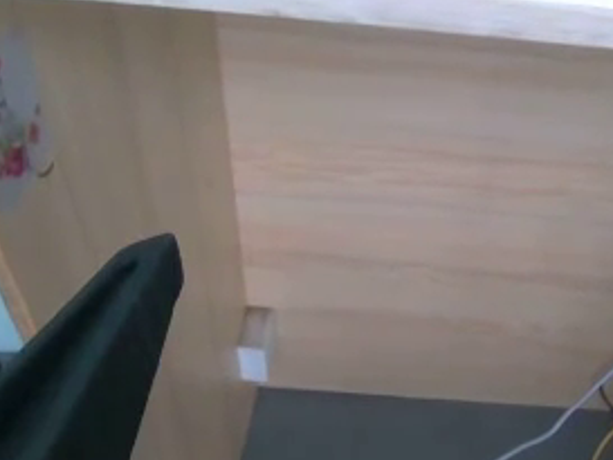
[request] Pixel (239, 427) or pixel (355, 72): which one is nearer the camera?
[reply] pixel (355, 72)
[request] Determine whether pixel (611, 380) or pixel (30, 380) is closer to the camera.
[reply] pixel (30, 380)
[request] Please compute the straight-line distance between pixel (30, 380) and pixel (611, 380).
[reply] 120.8 cm
